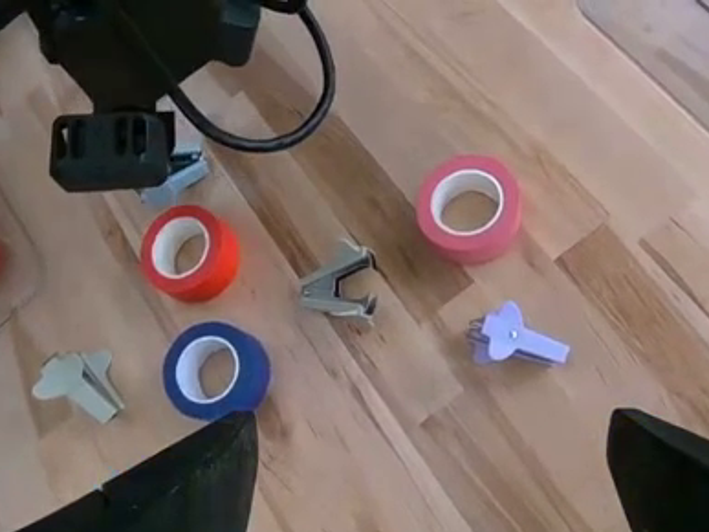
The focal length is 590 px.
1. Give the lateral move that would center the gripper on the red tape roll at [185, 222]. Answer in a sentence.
The horizontal offset in the image from the tool tip to the red tape roll at [185, 222] is 14.7 centimetres left.
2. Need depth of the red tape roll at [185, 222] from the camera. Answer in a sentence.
The image puts the red tape roll at [185, 222] at a depth of 40.1 centimetres.
